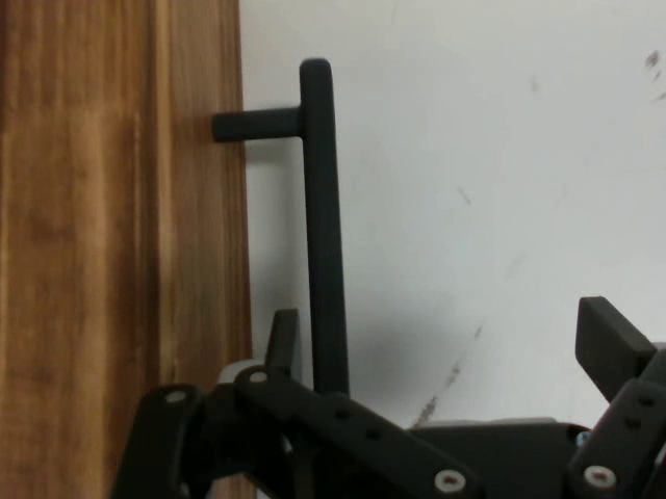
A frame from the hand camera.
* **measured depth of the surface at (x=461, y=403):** 30.4 cm
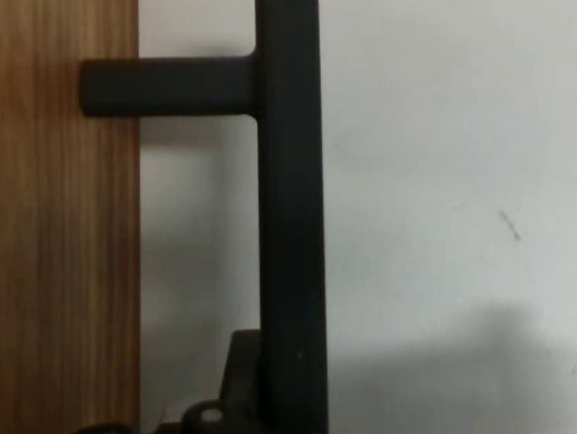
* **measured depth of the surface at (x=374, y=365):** 21.9 cm
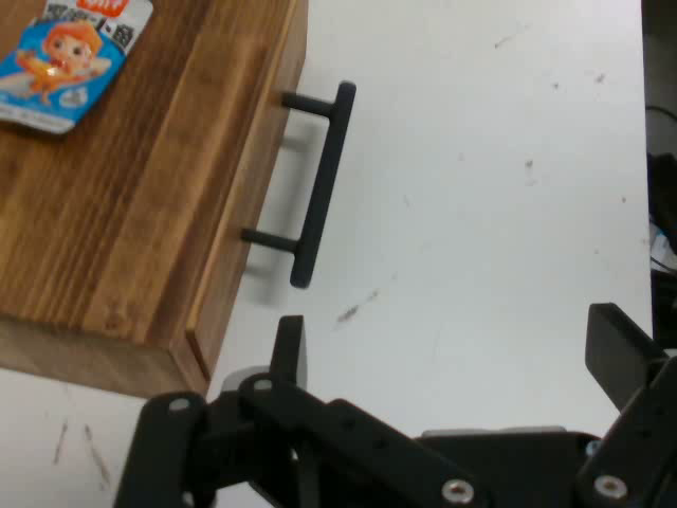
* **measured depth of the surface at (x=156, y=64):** 41.8 cm
